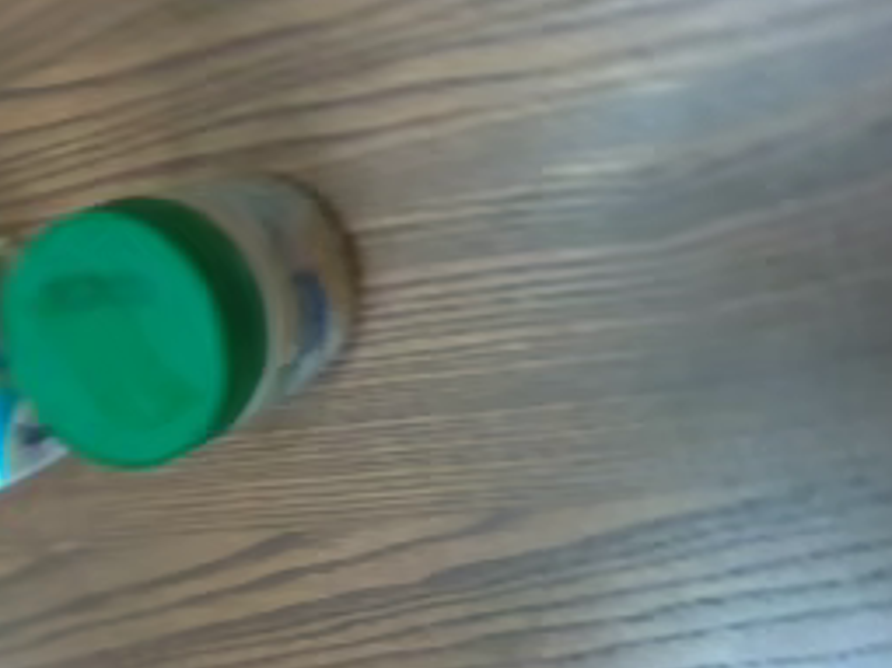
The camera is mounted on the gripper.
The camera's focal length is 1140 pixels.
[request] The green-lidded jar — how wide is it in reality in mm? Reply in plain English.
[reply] I'd estimate 61 mm.
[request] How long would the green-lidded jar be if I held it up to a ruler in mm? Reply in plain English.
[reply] close to 99 mm
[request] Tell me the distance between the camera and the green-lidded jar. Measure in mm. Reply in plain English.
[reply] It's 266 mm away.
